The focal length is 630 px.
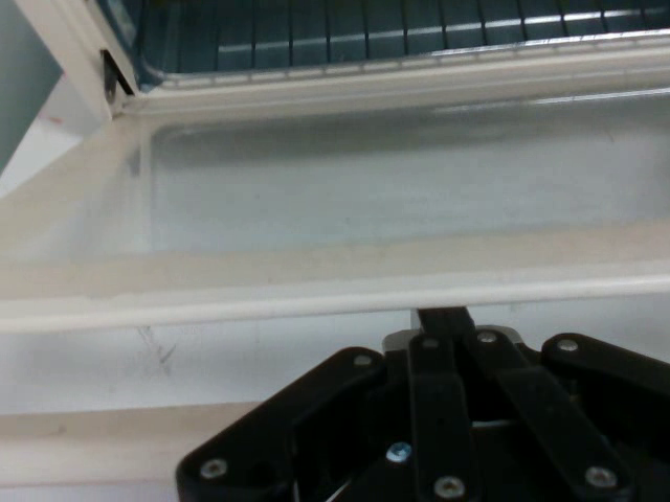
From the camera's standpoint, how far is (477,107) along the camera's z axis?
1.286 feet

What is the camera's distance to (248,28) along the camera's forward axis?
0.424 meters

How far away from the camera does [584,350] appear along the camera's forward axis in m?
0.146

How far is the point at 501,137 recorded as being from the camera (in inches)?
15.27

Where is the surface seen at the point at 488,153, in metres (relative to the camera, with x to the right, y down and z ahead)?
(0.092, -0.059, 0.384)

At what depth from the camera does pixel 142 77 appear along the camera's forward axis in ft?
1.243

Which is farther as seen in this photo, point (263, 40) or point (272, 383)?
point (263, 40)

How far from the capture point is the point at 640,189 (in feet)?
1.166

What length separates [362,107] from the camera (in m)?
0.387

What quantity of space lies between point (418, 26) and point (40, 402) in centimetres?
32.1

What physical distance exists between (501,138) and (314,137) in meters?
0.114

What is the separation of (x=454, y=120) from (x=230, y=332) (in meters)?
0.186

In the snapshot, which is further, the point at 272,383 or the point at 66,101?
the point at 66,101

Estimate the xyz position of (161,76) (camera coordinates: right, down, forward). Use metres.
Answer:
(-0.105, -0.105, 0.384)

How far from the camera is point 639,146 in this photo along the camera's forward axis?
36.9cm

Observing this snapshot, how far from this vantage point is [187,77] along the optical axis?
37.7cm

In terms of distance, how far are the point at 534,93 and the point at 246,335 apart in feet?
0.741

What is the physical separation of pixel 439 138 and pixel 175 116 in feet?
0.529

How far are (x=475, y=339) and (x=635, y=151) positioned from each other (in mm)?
271

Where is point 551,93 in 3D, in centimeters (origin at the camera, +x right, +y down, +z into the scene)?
(13.0, -9.5, 38.6)
